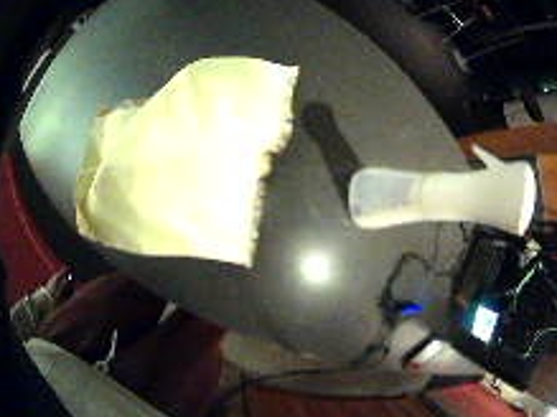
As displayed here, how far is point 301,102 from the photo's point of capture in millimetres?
317

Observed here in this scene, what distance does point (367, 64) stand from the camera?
0.336m

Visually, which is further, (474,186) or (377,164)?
(377,164)

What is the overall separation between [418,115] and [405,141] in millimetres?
88

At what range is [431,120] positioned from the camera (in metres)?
0.371

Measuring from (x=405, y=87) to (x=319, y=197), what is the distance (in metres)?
0.333

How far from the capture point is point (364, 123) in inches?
13.24

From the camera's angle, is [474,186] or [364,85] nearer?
[474,186]

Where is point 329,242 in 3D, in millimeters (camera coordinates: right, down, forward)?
(83, 57, 334)

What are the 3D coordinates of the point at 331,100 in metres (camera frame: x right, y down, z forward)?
(0.087, -0.190, 0.324)

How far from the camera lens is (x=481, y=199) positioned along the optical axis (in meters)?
0.130

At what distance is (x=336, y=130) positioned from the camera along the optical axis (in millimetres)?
328

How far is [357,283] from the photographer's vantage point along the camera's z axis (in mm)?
345

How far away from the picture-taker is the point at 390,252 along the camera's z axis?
358mm

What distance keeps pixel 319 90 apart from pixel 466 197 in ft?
0.931

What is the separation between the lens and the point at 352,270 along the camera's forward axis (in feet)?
1.124

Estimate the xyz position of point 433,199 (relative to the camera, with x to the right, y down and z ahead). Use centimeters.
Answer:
(16.8, -1.2, 18.5)

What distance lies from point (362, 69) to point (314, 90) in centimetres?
12.8

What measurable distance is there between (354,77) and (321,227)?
0.293m
